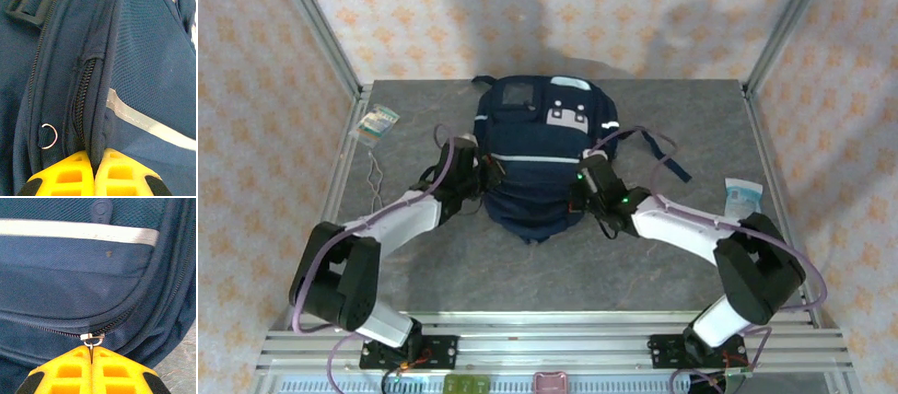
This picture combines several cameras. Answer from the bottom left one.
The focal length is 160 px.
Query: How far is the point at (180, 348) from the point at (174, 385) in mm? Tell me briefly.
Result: Close to 36 millimetres.
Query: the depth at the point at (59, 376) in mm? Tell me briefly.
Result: 66 millimetres.
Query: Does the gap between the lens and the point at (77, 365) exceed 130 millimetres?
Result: No
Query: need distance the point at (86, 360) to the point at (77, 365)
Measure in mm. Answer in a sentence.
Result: They're about 5 millimetres apart.
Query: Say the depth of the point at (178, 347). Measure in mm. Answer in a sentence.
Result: Its depth is about 163 millimetres.
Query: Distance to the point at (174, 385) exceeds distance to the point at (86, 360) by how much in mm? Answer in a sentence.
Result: The gap is 83 millimetres.
